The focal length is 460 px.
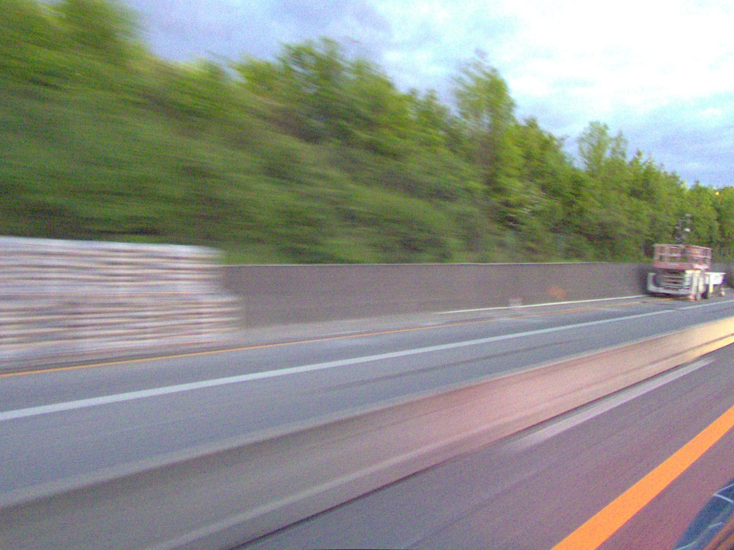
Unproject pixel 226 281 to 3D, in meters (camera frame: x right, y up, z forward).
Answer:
(-3.13, -0.13, 10.09)

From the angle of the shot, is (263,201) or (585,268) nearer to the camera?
(263,201)

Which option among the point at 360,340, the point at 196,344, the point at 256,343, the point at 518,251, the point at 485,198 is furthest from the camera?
the point at 518,251

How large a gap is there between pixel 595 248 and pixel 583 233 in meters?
1.77

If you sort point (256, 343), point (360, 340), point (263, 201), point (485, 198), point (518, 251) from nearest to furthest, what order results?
point (256, 343) → point (360, 340) → point (263, 201) → point (485, 198) → point (518, 251)

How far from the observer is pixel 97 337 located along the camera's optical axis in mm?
7213

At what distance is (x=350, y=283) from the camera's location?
487 inches

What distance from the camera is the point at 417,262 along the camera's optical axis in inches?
560

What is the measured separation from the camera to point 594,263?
22.7 metres

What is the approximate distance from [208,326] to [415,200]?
10.4 m

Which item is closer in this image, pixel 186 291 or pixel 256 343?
pixel 186 291

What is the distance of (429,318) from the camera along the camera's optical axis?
13.0 metres

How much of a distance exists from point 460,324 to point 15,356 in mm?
9660

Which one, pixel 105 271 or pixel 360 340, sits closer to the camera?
pixel 105 271

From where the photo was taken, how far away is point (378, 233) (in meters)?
15.2

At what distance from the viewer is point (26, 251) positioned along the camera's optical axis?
21.8ft

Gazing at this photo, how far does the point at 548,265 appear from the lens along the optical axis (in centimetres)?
1968

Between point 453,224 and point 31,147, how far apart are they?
14.2 metres

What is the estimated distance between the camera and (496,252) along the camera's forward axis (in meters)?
21.1

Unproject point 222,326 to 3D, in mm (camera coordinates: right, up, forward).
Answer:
(-3105, -1065, 9745)

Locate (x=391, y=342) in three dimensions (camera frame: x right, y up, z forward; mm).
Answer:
(488, -1314, 9251)

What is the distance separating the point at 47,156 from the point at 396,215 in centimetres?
991

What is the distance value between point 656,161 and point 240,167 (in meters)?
51.3
